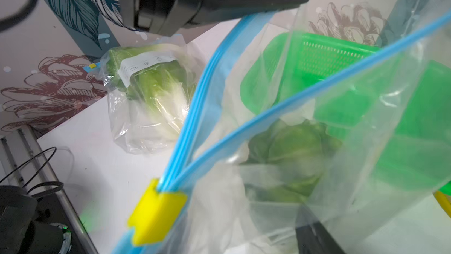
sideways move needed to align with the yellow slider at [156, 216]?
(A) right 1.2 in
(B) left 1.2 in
B

